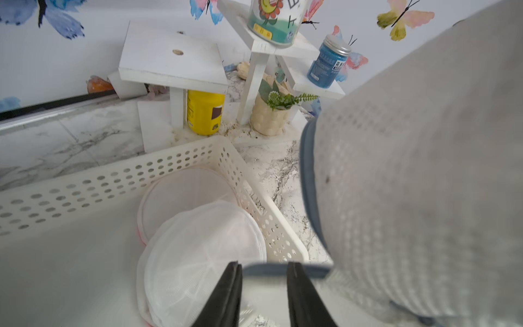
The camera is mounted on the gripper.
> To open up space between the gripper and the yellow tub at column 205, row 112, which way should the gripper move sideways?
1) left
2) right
2
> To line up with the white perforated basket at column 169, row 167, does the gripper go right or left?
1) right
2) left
2
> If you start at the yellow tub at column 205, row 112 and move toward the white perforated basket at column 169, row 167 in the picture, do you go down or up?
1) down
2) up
1
